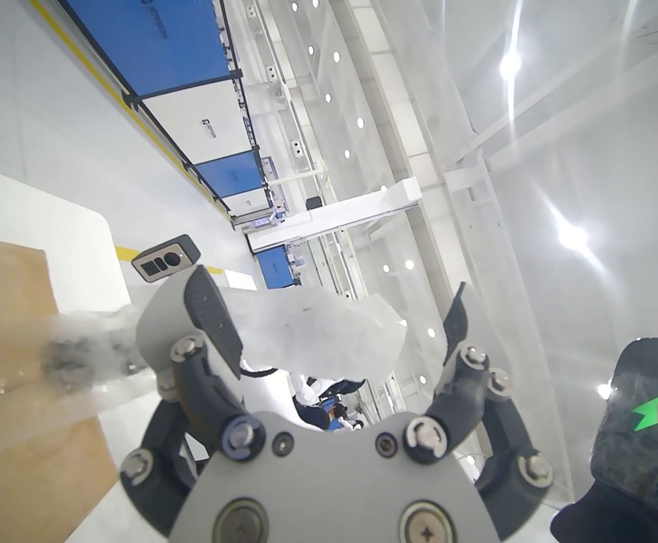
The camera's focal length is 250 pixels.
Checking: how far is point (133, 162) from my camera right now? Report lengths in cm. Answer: The depth is 206.7 cm.
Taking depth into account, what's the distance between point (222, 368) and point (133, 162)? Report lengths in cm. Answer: 282.5 cm or so.
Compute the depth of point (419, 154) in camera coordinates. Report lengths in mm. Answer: Roughly 5190 mm.
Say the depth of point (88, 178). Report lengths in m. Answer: It's 1.436 m away.
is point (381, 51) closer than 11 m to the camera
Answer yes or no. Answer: Yes.
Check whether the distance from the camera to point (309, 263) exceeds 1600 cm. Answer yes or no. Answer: No.
